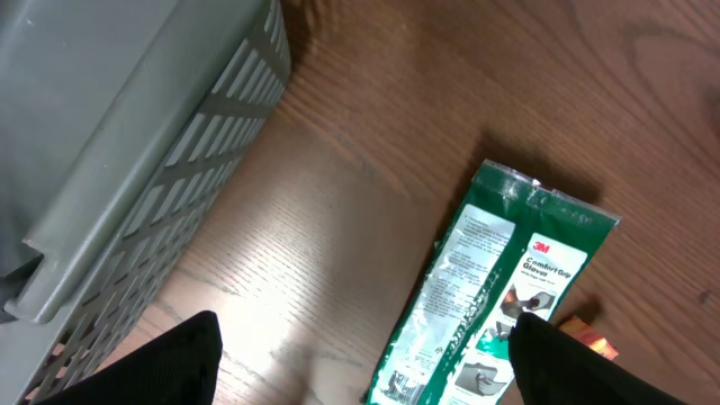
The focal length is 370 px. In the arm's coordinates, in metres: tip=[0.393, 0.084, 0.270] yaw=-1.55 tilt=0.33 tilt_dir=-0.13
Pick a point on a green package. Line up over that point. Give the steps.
Green package: at (525, 234)
Where the gripper would land: (348, 199)
Error right in the picture ≈ 0.165 m
Error up in the picture ≈ -0.027 m
Picture right, in the arm's axes = (cos(yaw), sin(yaw)) = (cos(-1.55), sin(-1.55)) = (0.021, -1.000)
Picture up, in the arm's axes = (-sin(yaw), cos(yaw)) = (1.000, 0.021)
Move = error right × picture right + error up × picture up = 0.165 × (0.021, -1.000) + (-0.027) × (1.000, 0.021) = (-0.024, -0.166) m
New position = tip + move = (0.393, 0.084) + (-0.024, -0.166) = (0.369, -0.082) m
Distance to move = √((-0.024)² + (-0.166)²) = 0.168 m
Lined up to begin with (within 0.02 m)? 0.168 ≥ 0.02, so no
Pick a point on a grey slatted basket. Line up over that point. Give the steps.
Grey slatted basket: at (56, 343)
Where the gripper would land: (348, 199)
Error right in the picture ≈ -0.136 m
Error up in the picture ≈ -0.041 m
Picture right, in the arm's axes = (cos(yaw), sin(yaw)) = (cos(-1.55), sin(-1.55)) = (0.021, -1.000)
Picture up, in the arm's axes = (-sin(yaw), cos(yaw)) = (1.000, 0.021)
Move = error right × picture right + error up × picture up = -0.136 × (0.021, -1.000) + (-0.041) × (1.000, 0.021) = (-0.044, 0.135) m
New position = tip + move = (0.393, 0.084) + (-0.044, 0.135) = (0.349, 0.219) m
Distance to move = √((-0.044)² + 0.135²) = 0.142 m
Lined up to begin with (within 0.02 m)? 0.142 ≥ 0.02, so no
